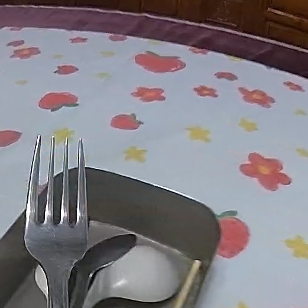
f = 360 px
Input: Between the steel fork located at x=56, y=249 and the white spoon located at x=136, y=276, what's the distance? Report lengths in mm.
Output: 96 millimeters
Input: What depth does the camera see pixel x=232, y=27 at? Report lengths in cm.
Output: 118.0 centimeters
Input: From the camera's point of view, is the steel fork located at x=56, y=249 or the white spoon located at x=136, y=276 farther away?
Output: the white spoon
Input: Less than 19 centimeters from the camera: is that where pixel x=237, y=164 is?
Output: no
